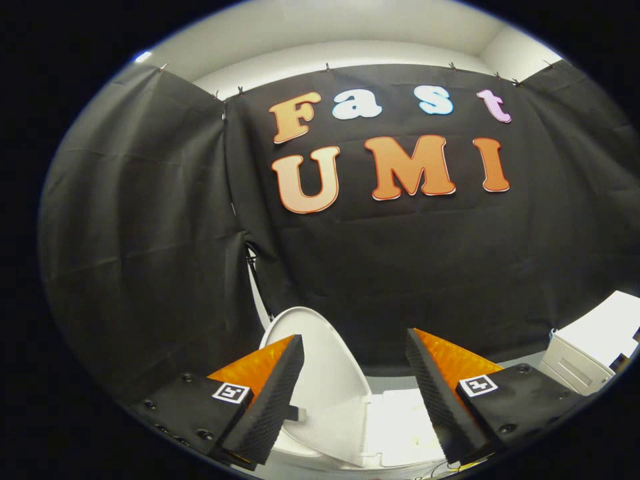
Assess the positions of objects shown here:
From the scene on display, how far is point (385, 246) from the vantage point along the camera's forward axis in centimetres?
99.4

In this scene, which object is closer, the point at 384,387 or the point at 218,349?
the point at 218,349

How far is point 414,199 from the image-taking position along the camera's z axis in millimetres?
920

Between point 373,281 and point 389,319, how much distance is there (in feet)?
0.90

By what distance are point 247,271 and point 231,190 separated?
1.654ft

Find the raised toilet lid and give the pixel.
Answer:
(320, 373)

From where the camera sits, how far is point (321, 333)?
0.41m

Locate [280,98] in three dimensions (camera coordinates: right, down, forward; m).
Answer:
(-0.285, -0.988, 1.052)

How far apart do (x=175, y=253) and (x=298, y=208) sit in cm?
64.2

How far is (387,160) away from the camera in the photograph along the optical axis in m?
0.93

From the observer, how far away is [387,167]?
3.076 feet

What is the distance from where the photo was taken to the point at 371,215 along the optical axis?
0.99 m

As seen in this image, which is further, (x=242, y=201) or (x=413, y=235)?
(x=242, y=201)

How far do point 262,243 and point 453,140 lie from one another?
1183 millimetres

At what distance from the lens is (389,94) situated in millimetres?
921

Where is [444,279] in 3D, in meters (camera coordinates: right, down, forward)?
(0.600, 0.217, 0.924)

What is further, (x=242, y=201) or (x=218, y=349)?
(x=242, y=201)

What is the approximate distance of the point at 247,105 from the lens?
1.06 m
